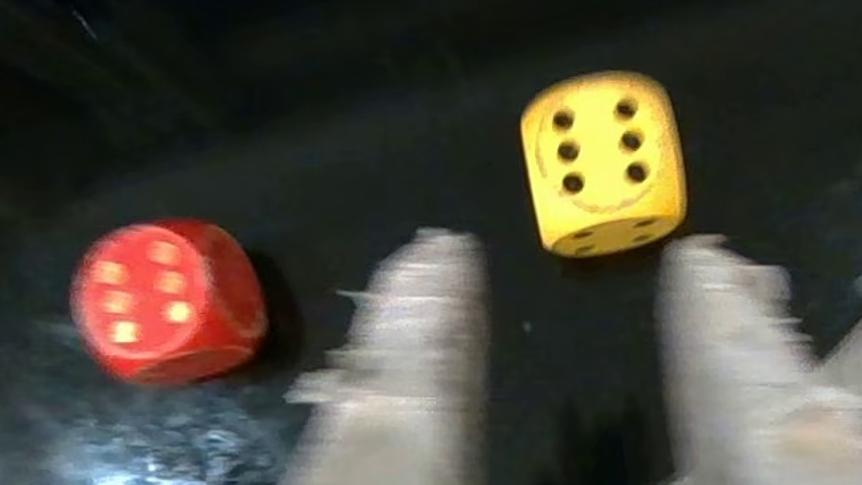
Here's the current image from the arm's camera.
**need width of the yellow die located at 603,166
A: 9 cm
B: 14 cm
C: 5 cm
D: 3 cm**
C

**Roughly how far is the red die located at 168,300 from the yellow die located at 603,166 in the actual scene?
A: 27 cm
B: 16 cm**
B

